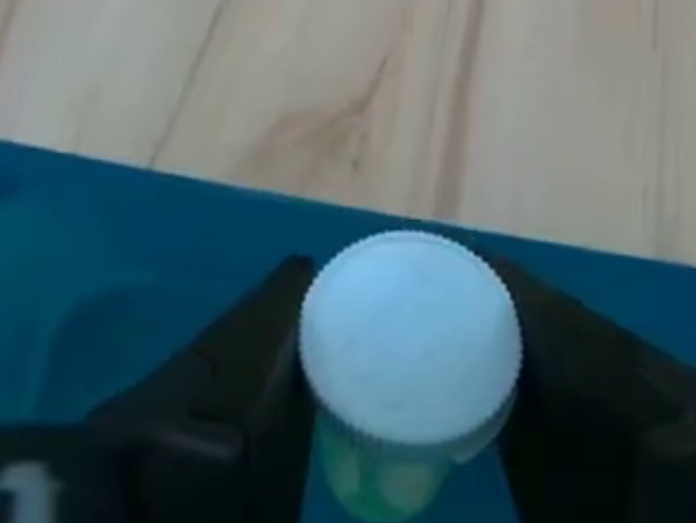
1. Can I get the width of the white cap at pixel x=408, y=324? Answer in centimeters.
~2.5 cm
